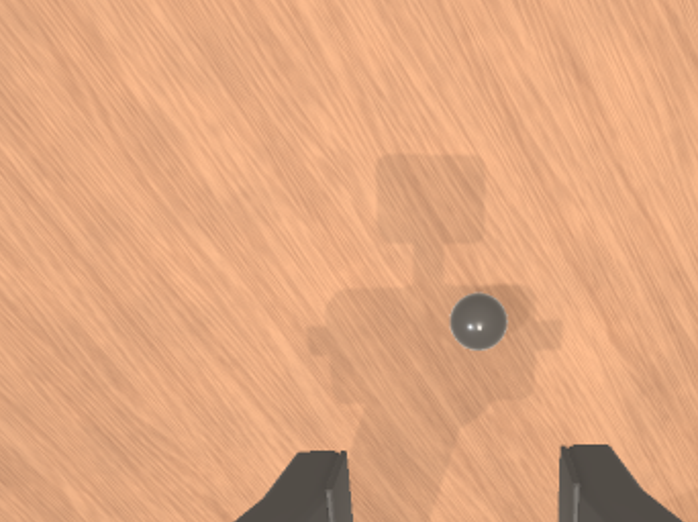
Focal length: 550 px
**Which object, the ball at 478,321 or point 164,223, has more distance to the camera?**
point 164,223

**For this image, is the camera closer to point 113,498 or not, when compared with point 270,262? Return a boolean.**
false

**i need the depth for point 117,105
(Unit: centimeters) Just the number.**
42.8

